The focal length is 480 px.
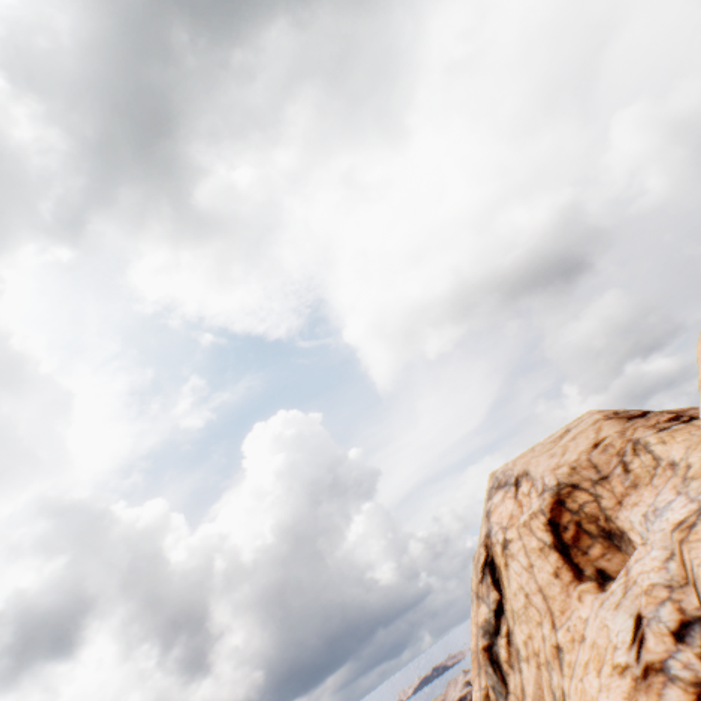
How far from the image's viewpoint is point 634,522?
11.4 metres

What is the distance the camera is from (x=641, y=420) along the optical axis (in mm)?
14129

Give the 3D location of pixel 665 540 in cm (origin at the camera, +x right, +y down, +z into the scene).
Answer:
(622, 375, 1014)

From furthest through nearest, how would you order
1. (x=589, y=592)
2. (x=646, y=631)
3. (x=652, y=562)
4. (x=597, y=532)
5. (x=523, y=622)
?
(x=523, y=622) > (x=597, y=532) > (x=589, y=592) > (x=652, y=562) > (x=646, y=631)

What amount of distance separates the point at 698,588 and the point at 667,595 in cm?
74

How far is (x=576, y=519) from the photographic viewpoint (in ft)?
42.8

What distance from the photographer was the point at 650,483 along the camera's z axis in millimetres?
11511

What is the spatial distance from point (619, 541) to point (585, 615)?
74.5 inches

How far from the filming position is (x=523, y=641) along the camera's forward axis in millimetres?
14091

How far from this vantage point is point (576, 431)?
15816 mm

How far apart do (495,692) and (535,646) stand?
120 inches

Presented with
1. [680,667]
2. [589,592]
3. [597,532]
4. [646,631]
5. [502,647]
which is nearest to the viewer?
[680,667]

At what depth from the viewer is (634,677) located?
29.0 feet

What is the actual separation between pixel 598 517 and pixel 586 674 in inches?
143

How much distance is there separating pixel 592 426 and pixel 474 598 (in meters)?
7.05

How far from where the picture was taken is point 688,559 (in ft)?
30.1

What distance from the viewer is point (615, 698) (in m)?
9.00

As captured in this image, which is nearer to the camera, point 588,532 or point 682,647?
point 682,647

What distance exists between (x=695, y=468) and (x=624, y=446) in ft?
8.20

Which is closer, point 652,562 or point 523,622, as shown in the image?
point 652,562

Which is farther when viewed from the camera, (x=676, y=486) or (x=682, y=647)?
(x=676, y=486)

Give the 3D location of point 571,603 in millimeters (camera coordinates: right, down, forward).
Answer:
(5361, 6171, 12380)

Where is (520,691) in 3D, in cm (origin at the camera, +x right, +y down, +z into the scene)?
(463, 938, 1390)
